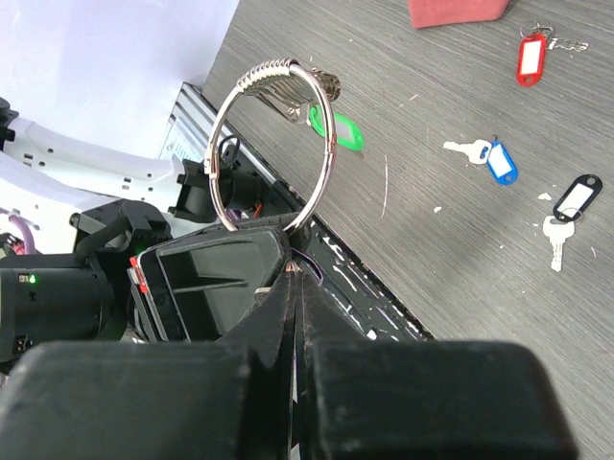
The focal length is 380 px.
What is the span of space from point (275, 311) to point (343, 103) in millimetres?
464

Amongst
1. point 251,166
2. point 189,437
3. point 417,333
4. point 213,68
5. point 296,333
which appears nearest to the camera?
point 189,437

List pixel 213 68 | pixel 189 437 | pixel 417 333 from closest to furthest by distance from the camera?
pixel 189 437 → pixel 417 333 → pixel 213 68

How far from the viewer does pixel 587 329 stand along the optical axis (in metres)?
0.343

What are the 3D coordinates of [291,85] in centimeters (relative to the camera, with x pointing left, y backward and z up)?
(0.5, -17.6, 6.9)

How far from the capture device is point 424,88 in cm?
43.9

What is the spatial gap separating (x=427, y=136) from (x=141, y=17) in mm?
532

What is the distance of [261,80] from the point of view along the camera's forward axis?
0.176 m

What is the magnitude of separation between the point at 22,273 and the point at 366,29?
467 millimetres

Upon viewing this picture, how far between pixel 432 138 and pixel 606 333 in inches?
10.05

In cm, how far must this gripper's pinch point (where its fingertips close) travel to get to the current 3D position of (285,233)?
1.9

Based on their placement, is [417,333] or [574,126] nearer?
[574,126]

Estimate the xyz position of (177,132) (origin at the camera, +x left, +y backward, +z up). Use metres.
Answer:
(0.260, -0.781, 0.212)

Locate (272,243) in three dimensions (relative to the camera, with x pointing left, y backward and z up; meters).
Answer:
(0.012, -0.153, -0.004)

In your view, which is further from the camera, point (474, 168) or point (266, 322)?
point (474, 168)

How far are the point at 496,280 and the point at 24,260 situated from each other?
415 mm

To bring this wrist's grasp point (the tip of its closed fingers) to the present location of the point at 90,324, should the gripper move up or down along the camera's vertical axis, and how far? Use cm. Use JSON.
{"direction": "down", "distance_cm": 4.1}

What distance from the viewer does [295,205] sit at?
570mm

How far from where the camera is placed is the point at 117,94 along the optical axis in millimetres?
703

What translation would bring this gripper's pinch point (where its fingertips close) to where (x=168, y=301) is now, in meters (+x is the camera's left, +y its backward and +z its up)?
(0.068, -0.048, -0.017)

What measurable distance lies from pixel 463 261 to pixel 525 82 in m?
0.191

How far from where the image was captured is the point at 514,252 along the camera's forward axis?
381 mm

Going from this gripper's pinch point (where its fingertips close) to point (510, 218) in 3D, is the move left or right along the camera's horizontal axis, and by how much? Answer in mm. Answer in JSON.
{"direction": "right", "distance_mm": 216}

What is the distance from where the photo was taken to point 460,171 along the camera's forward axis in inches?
16.32

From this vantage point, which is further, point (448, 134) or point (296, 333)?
point (448, 134)

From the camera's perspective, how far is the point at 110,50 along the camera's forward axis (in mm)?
644

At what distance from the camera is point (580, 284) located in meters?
0.345
